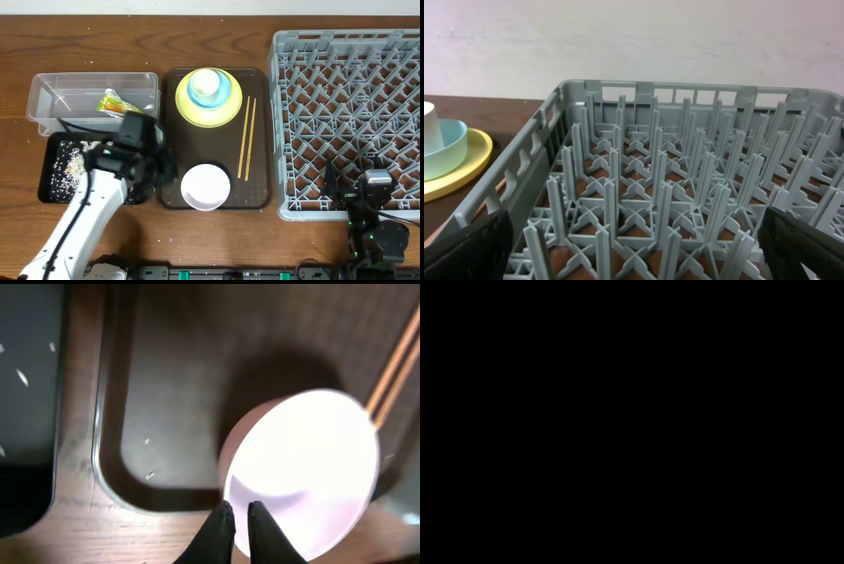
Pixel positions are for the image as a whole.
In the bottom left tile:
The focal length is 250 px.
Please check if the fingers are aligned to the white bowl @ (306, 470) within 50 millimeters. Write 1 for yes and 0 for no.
0

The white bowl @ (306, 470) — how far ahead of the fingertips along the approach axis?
11.1 centimeters from the fingertips.

